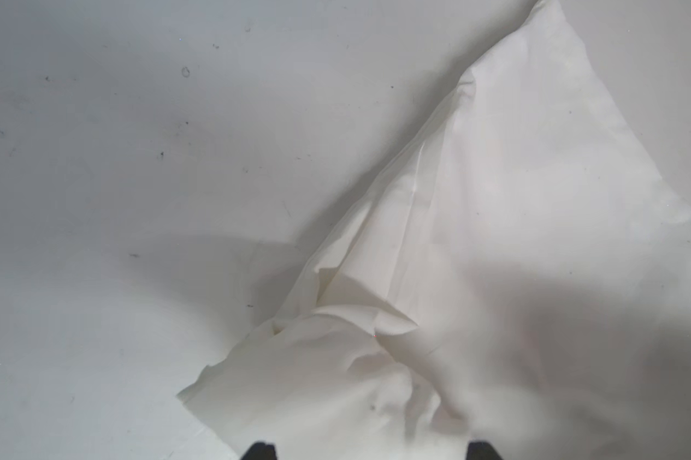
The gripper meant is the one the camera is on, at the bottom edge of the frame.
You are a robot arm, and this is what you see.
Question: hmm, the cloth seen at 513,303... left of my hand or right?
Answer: Should be right.

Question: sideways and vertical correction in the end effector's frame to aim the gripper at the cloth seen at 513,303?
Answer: Move the gripper 9.9 cm right and 6.2 cm down.

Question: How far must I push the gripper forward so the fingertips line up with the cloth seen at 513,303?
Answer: 15.6 cm forward.

